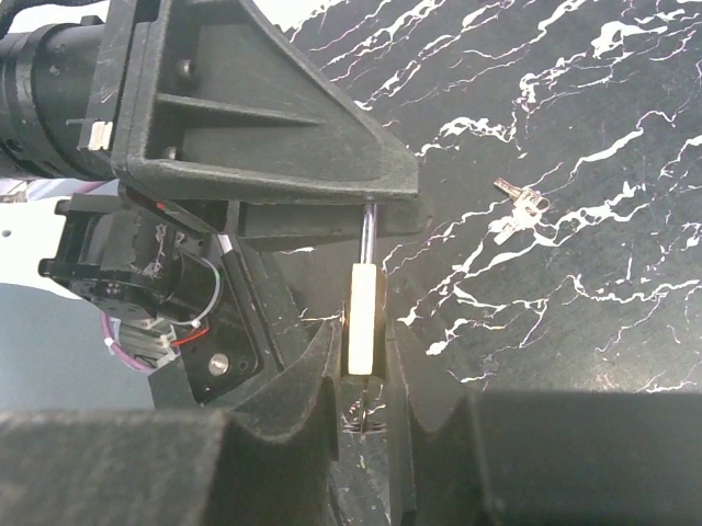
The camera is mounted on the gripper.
Looking at the key located at (528, 199) and the pale bar located at (363, 318), the camera sits closer to the pale bar.
The picture puts the point at (411, 29) at a depth of forty-eight centimetres.
Relative to the camera, the point at (24, 81) sits at a depth of seventeen centimetres.
